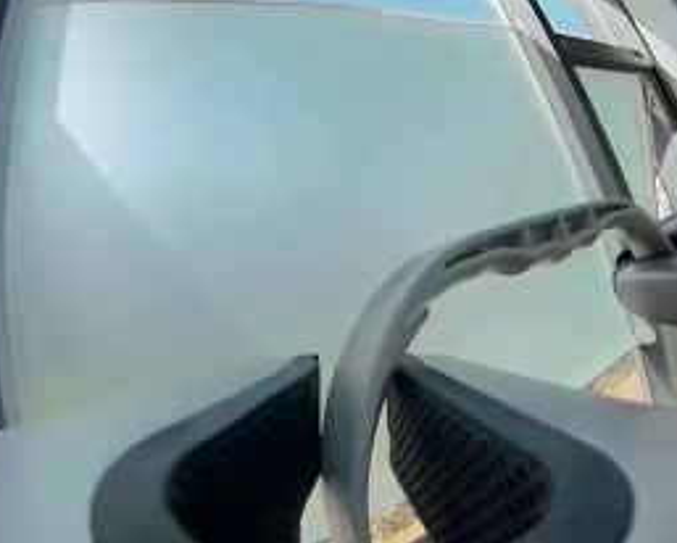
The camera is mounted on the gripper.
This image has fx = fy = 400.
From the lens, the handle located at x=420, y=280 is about 106 millimeters away.
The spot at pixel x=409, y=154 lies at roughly 962 millimeters from the camera.
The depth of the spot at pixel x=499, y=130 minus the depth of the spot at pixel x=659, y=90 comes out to -429 millimeters.
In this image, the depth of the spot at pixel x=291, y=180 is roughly 839 millimeters.
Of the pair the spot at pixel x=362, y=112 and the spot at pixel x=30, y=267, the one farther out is the spot at pixel x=362, y=112.
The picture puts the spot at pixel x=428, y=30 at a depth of 1075 millimeters.
